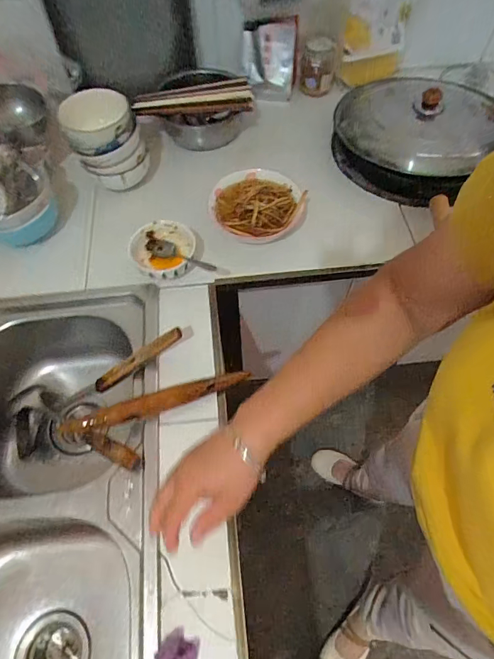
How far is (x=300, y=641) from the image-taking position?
40.48 inches

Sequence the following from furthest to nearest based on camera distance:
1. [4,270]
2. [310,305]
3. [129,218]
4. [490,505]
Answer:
1. [310,305]
2. [129,218]
3. [4,270]
4. [490,505]

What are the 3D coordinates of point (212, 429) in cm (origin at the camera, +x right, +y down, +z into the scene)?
(-5.1, 14.6, 60.2)

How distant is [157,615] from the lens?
48.6 centimetres

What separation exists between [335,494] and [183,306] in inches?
31.80

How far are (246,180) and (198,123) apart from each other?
0.199 m

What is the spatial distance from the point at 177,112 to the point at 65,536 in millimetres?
816

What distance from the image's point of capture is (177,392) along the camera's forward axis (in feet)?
1.953

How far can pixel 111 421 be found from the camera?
0.564m

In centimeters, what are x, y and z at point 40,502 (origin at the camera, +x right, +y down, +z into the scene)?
(-28.1, 23.4, 55.7)

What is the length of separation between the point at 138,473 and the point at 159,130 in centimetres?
68.1

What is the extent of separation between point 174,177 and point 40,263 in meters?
0.363

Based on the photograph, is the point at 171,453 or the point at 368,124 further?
the point at 368,124

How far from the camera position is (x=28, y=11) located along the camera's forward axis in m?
0.839

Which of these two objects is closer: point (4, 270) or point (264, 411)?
point (264, 411)

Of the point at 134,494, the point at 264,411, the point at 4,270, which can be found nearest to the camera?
the point at 264,411

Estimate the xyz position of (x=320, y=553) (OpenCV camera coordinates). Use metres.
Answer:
(0.208, 0.632, 1.155)

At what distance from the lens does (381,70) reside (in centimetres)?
96.9

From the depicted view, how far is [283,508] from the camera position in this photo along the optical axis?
1205mm

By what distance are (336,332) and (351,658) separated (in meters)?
1.029

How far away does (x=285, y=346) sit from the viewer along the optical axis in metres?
1.041

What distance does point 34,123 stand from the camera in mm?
767

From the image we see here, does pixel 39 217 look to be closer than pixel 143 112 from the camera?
Yes
